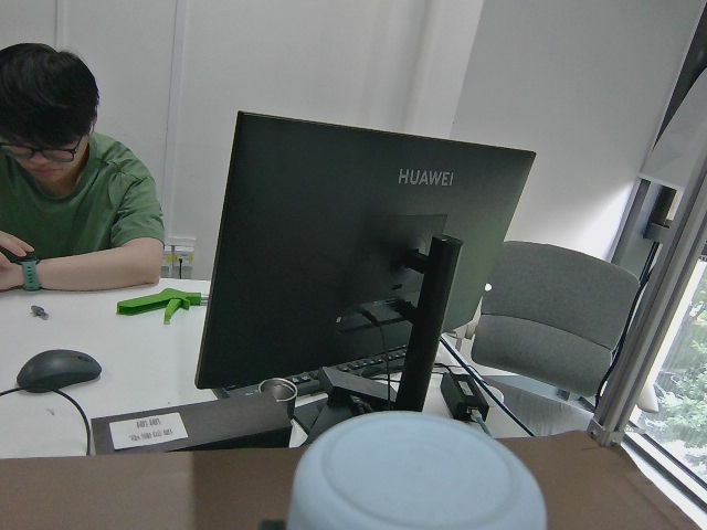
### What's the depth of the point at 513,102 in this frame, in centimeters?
Maybe 184.0 centimeters.

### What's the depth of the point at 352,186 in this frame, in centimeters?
Maybe 57.9 centimeters.

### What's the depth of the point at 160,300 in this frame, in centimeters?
Maybe 101.8 centimeters.

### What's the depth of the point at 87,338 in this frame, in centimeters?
Maybe 87.4 centimeters.

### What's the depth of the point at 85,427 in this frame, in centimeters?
Maybe 68.0 centimeters.

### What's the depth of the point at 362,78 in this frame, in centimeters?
Maybe 233.3 centimeters.

